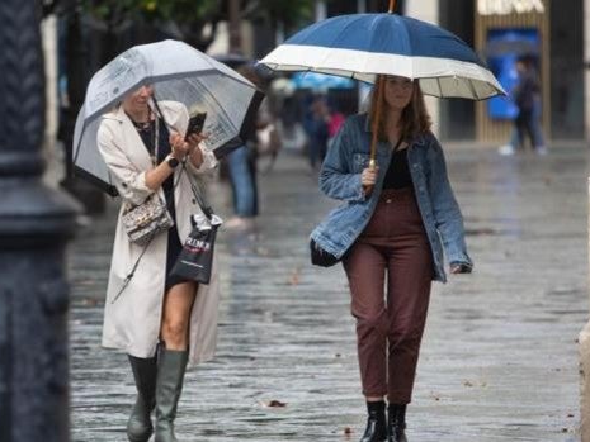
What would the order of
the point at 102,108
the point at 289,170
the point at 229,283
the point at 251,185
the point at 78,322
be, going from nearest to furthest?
the point at 102,108, the point at 78,322, the point at 229,283, the point at 251,185, the point at 289,170

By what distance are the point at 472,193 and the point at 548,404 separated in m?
37.4

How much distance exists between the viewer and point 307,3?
73.4m

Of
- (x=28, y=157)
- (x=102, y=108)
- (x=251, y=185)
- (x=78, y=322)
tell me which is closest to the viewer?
(x=28, y=157)

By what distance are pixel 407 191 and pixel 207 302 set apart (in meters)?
1.04

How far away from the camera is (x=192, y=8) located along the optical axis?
6475 cm

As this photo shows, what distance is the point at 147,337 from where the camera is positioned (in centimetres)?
1801

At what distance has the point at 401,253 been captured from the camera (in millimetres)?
18626

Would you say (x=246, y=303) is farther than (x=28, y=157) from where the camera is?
Yes

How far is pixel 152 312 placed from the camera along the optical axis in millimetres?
17999

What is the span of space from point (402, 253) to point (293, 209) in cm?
3464

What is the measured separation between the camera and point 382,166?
60.8 ft

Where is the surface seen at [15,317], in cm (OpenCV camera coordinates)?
(-57, 20, 917)

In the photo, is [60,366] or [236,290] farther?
[236,290]

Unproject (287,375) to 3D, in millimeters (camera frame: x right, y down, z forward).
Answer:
(-39, 802, 23109)

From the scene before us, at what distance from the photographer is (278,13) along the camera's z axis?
74.9 m

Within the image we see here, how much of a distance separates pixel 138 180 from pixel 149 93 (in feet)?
1.28

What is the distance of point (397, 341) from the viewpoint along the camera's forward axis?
1875 cm

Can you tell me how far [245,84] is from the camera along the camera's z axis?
61.6ft

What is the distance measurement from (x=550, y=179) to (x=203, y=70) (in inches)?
1854

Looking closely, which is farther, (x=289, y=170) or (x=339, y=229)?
(x=289, y=170)

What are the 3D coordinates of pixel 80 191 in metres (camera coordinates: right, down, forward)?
(-2.41, -0.33, 50.15)

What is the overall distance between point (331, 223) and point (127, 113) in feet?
3.50
